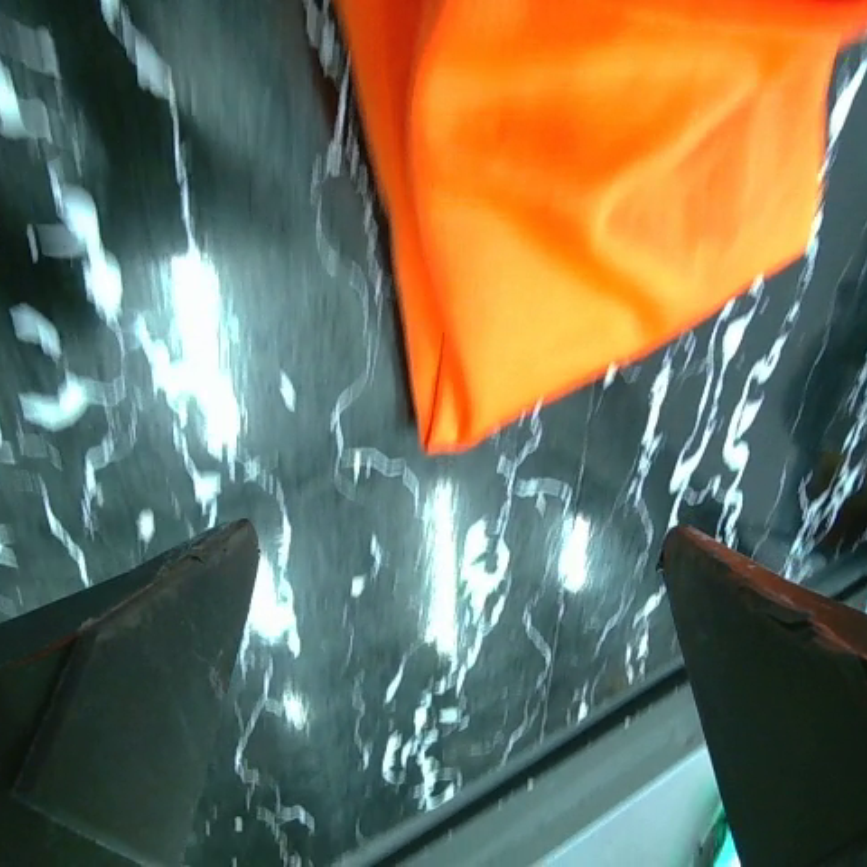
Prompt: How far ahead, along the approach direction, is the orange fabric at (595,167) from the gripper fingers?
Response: The orange fabric at (595,167): 9.6 cm.

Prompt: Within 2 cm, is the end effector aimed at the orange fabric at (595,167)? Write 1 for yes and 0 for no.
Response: 0

